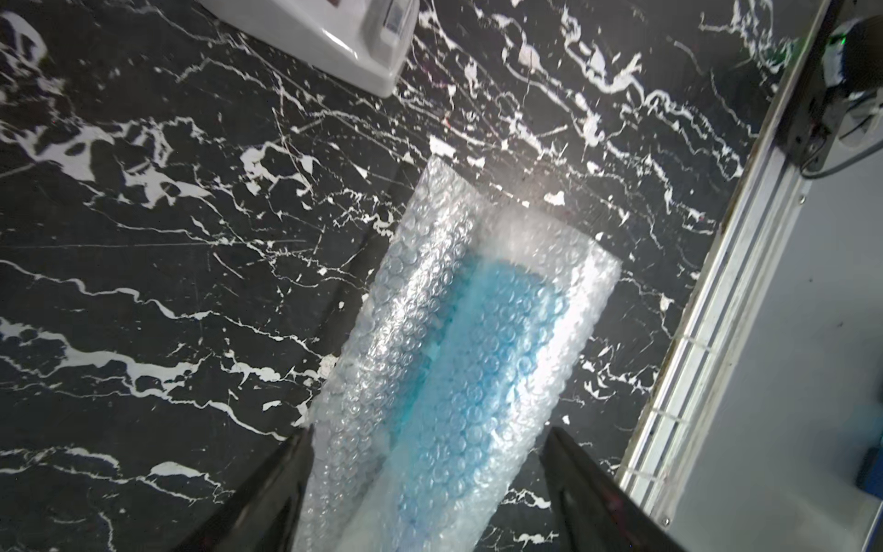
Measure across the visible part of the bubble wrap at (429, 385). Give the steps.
Actual span ~ 13.1 cm
Edges: (345, 344), (535, 438)
Apparent span = sqrt((535 - 345)**2 + (438 - 344)**2) = 212 px
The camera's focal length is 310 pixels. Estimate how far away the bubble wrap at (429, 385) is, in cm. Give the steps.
Distance = focal length * actual span / apparent span = 310 * 13.1 / 212 = 19.2 cm
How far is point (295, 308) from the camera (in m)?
0.20
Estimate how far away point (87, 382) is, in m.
0.17
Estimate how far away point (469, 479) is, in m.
0.18
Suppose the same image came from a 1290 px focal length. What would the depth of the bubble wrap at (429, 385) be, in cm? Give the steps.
Distance = focal length * actual span / apparent span = 1290 * 13.1 / 212 = 79.7 cm
